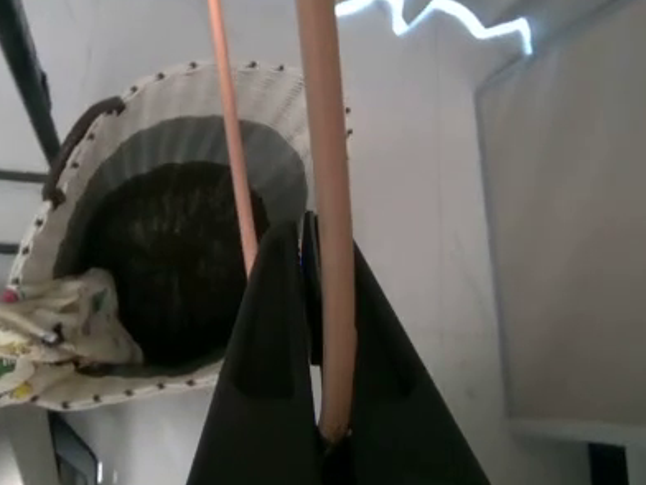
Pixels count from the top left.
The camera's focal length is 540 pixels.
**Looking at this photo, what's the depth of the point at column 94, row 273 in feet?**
2.4 ft

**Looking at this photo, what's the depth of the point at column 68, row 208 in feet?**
2.0 ft

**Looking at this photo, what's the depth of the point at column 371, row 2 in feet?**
4.3 ft

